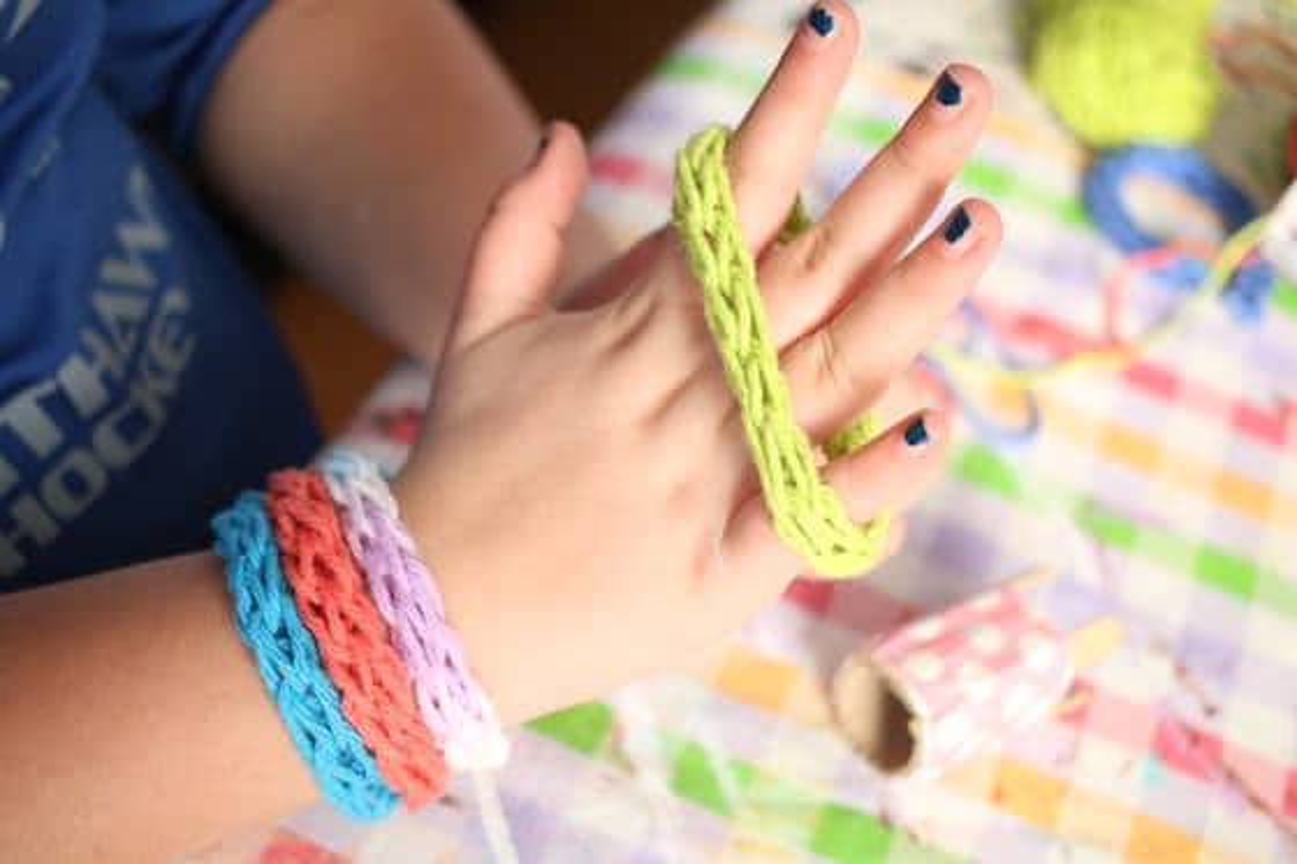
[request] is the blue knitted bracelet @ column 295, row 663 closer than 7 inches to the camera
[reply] nope
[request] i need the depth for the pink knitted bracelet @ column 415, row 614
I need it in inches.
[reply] Roughly 12.0 inches from the viewpoint.
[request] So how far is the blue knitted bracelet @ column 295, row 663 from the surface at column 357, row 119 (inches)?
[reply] Roughly 5.9 inches.
